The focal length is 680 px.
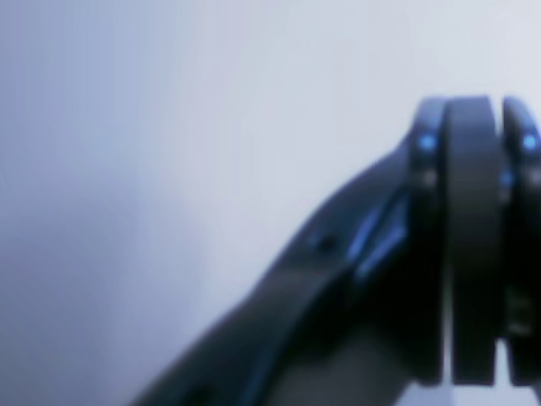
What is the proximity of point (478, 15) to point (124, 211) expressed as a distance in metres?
0.128

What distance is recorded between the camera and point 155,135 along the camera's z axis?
0.237m

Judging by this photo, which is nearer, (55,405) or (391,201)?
(391,201)

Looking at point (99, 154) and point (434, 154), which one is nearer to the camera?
point (434, 154)

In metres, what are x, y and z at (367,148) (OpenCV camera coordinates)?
(0.030, -0.017, 0.205)

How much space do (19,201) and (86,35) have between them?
0.199 ft

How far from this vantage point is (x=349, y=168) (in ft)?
0.677

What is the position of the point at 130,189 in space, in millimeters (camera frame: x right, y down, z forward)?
(-42, -5, 237)

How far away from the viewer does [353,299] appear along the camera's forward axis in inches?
3.17

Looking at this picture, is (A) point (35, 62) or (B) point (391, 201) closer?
(B) point (391, 201)

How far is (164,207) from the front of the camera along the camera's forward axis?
0.230 meters

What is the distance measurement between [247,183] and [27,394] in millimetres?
91

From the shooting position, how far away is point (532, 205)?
8.8cm

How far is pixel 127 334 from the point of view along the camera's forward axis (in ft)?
0.737

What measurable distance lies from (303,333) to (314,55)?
0.524 ft

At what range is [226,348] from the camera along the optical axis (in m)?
0.073

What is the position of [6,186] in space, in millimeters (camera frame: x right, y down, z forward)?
(-83, -6, 256)

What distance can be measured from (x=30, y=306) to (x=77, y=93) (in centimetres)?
7.1

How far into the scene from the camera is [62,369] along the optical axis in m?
0.231

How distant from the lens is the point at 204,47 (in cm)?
23.8

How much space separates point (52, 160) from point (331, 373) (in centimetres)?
19.2
